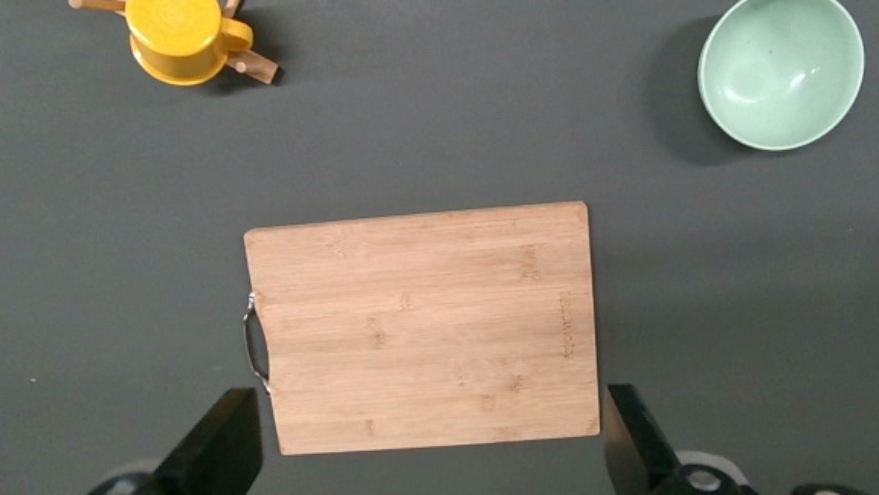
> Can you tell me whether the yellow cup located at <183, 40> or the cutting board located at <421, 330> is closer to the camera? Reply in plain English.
It looks like the yellow cup is nearer.
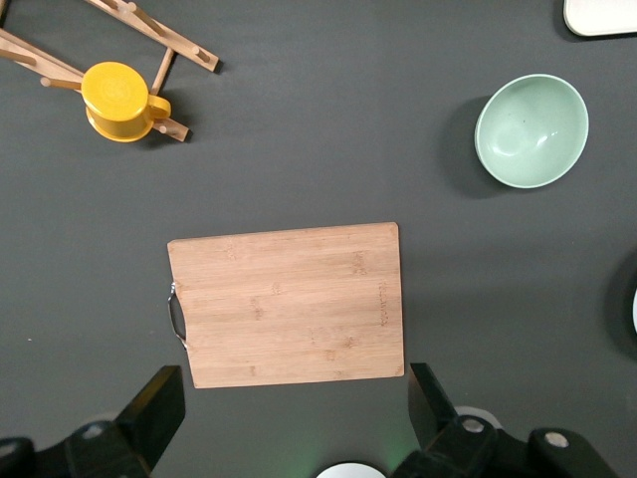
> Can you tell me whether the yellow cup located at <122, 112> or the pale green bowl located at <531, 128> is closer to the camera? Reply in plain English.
It looks like the yellow cup is nearer.
